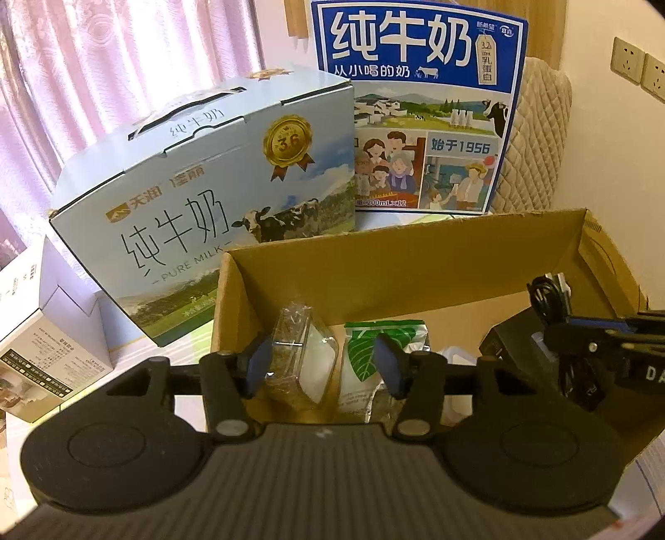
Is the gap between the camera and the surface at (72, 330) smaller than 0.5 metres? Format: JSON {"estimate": true}
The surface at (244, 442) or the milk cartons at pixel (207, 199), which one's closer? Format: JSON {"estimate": "surface at (244, 442)"}
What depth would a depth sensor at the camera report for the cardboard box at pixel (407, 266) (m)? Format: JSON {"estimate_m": 0.250}
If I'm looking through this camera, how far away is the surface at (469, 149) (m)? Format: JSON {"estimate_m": 0.329}
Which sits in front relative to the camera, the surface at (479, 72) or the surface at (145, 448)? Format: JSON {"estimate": "surface at (145, 448)"}
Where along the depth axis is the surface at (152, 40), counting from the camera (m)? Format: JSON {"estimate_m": 0.718}
